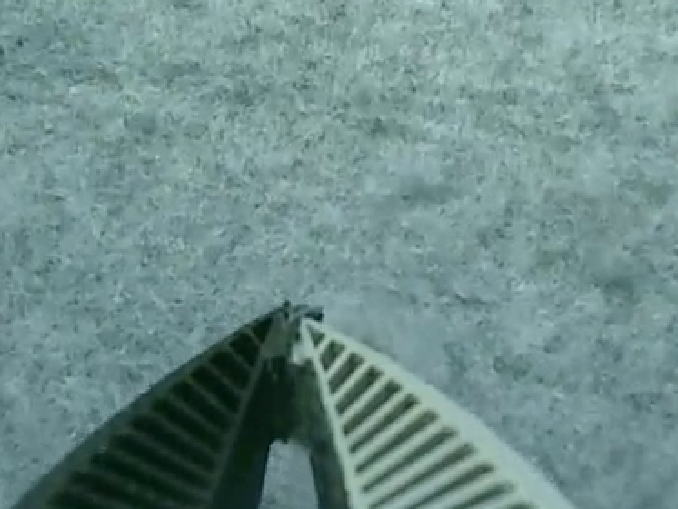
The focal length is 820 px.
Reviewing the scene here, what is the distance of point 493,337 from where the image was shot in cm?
16.8

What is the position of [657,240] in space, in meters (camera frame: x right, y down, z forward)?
(0.065, -0.003, 0.170)

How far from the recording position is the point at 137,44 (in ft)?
0.621

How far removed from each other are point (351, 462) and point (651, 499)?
88mm

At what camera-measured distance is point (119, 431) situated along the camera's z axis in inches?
3.99

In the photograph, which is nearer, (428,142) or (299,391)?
(299,391)

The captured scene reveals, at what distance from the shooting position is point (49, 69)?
19.0 centimetres

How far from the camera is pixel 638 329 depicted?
0.546 feet

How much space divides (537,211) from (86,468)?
0.111 metres

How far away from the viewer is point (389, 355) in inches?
6.67

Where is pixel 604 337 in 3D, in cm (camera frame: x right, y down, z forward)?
(5.3, 1.6, 16.7)

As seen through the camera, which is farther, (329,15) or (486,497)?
(329,15)

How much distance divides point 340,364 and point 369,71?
0.288 ft

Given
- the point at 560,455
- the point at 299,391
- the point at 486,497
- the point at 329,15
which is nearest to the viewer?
the point at 486,497

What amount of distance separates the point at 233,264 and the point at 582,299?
0.073 meters

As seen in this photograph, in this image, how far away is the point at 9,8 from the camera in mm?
194

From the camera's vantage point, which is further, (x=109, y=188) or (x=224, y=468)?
(x=109, y=188)

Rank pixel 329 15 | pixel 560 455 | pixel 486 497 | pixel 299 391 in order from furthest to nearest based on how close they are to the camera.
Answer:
1. pixel 329 15
2. pixel 560 455
3. pixel 299 391
4. pixel 486 497

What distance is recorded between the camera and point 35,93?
0.189 metres

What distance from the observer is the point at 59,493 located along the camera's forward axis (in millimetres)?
91

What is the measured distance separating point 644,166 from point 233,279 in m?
0.090

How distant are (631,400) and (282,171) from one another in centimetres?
8.6

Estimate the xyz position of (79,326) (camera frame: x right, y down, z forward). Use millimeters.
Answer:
(-56, 15, 176)
